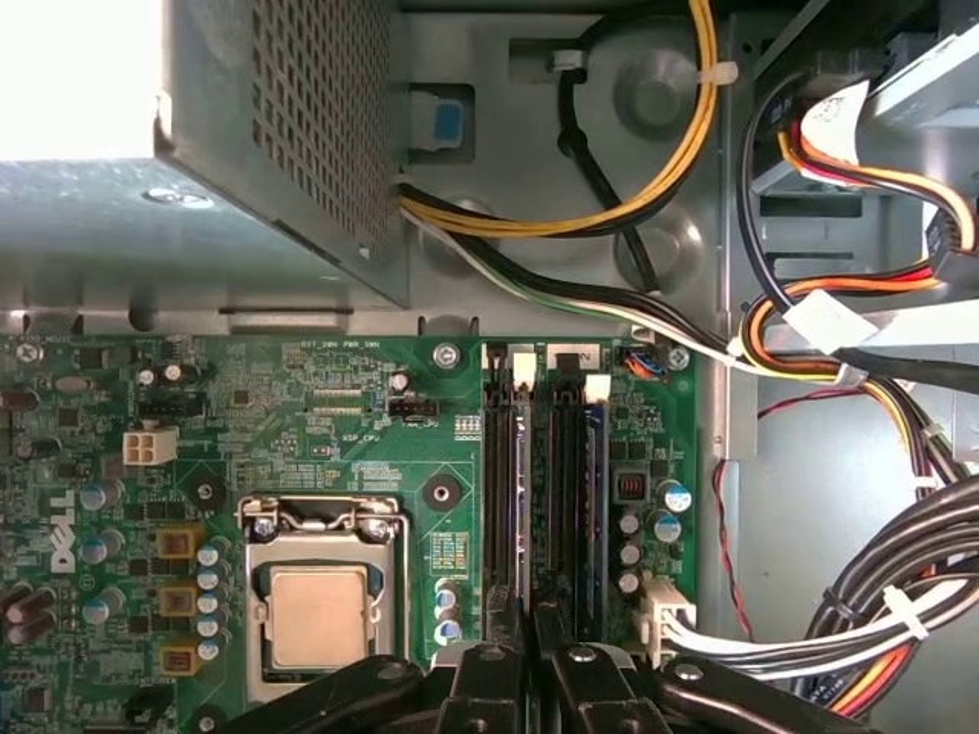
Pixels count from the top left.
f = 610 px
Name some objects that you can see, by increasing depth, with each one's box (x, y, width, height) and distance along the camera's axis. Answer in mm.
black cable bundle: [792, 477, 187, 236], 137 mm
yellow cable: [401, 0, 318, 239], 149 mm
white power connector: [633, 575, 63, 93], 172 mm
white power connector: [122, 427, 57, 39], 182 mm
green motherboard: [0, 335, 696, 399], 184 mm
thin red wire: [711, 460, 43, 181], 199 mm

